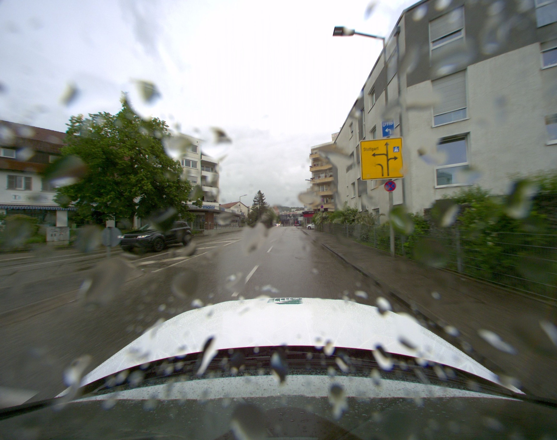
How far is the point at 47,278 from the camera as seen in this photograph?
5063mm

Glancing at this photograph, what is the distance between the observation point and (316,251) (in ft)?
33.9

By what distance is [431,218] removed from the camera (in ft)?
22.7

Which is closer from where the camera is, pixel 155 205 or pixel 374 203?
pixel 374 203

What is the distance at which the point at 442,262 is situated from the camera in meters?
5.72

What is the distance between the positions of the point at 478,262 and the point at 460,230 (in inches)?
32.8

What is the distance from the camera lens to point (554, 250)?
3.72 metres

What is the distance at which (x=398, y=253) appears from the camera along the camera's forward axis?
7934mm

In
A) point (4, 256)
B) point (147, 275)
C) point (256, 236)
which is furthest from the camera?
point (256, 236)

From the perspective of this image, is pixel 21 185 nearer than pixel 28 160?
No

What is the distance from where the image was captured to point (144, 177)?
18.7m

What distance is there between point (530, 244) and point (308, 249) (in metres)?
7.95

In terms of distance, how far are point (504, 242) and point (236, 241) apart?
44.9 feet

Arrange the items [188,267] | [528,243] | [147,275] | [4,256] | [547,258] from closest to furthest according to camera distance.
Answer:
[547,258]
[528,243]
[147,275]
[188,267]
[4,256]

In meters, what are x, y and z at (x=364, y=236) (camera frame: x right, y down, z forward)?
(5.14, 1.11, 13.00)

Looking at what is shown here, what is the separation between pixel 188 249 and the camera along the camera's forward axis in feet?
37.1

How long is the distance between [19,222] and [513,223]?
26153 millimetres

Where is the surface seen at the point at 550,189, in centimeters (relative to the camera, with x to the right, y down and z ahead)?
(496, -54, 386)

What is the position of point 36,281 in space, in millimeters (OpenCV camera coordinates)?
(-5763, 1443, 4886)

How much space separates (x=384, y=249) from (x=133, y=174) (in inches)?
839

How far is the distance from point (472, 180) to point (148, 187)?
2209 centimetres

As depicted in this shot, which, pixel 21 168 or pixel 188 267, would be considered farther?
pixel 21 168

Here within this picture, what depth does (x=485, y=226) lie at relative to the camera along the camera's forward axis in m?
4.50
